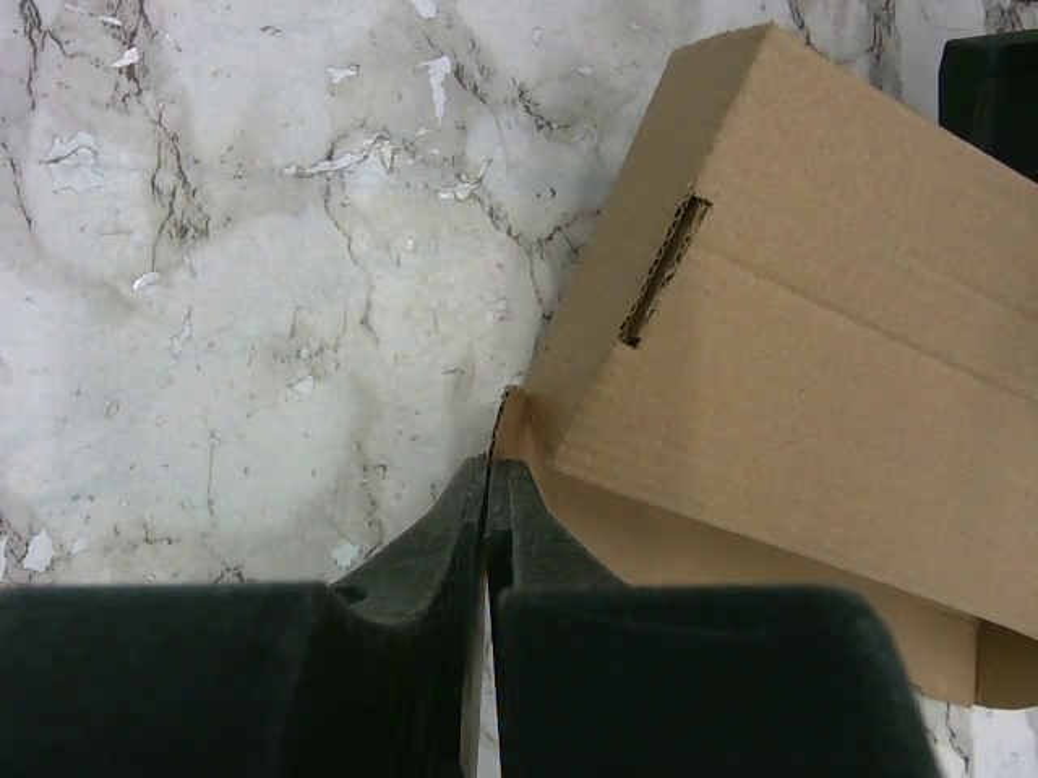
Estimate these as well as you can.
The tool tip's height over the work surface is 0.025 m.
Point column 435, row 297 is 0.000 m above the work surface.
